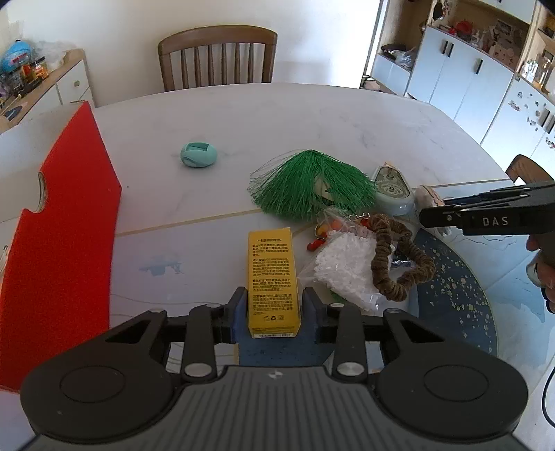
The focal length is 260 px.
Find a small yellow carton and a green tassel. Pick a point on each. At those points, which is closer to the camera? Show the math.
Small yellow carton: pixel (274, 314), depth ≈ 14.9 cm
Green tassel: pixel (309, 182), depth ≈ 21.7 cm
Depths: 14.9 < 21.7
Closer to the camera: small yellow carton
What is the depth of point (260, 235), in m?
0.18
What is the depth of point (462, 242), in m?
0.24
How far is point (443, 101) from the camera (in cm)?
174.0
